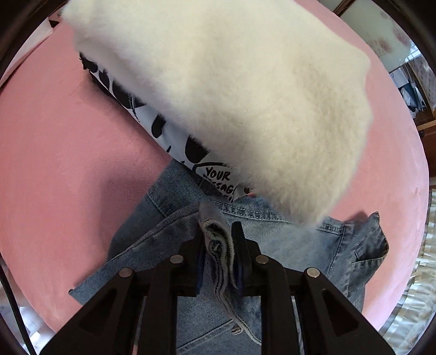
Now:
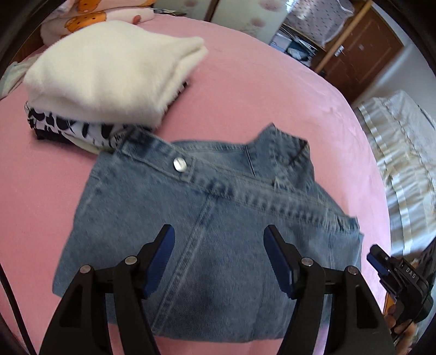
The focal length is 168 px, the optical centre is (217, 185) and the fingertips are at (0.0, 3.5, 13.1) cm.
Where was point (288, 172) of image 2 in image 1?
[354, 268]
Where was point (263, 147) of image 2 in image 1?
[356, 240]
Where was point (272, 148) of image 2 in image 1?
[360, 241]
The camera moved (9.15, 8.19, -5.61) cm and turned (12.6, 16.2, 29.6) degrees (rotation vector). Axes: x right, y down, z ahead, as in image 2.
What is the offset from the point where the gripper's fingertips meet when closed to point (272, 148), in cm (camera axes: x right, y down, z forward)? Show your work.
Match in image 1: (360, 241)
Lens distortion: too large to triangulate
Depth by eye ~ 25.4 cm
Right of the camera ~ 8.8 cm
Down from the camera ~ -5.8 cm
Offset = (right, down, depth) - fingertips = (8.8, -5.8, 25.4) - (0.0, 3.5, 13.1) = (8.8, -9.3, 12.3) cm
Between the fingers? no
